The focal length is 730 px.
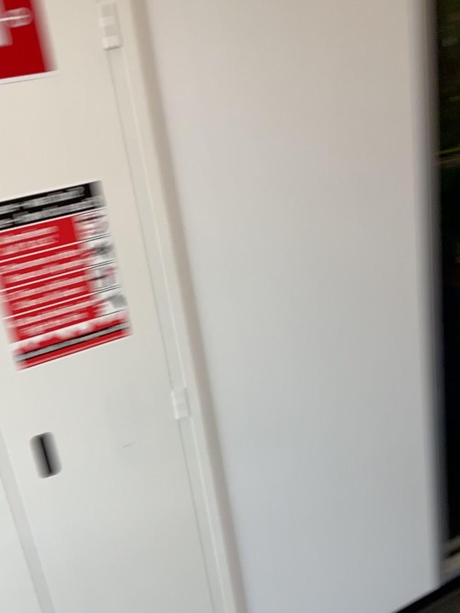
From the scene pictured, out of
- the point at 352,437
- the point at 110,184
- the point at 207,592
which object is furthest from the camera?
the point at 352,437

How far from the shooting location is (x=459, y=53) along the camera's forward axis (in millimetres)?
2331

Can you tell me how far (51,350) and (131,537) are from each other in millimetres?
443

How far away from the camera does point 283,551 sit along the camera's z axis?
5.62ft

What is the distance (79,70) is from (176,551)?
968 millimetres

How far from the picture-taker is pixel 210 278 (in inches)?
56.7

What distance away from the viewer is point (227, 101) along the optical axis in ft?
4.49

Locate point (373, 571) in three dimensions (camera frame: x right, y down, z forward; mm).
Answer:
(375, 695, 1888)

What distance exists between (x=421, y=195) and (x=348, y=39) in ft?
1.28

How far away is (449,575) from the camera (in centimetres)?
209

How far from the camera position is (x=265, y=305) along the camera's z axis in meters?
1.52

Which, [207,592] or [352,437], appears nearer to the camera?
[207,592]

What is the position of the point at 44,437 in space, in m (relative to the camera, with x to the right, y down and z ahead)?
(-0.34, 0.24, 1.33)

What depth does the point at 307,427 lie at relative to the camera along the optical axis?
1656 mm

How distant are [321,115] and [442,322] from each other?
3.99ft

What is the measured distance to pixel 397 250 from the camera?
65.2 inches

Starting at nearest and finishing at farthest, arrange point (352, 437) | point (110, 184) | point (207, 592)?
point (110, 184), point (207, 592), point (352, 437)

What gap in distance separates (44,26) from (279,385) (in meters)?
0.84

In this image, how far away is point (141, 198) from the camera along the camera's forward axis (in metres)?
1.32

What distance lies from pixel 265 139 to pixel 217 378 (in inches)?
19.0

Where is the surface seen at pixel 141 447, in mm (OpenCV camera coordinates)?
(-175, 278, 1439)
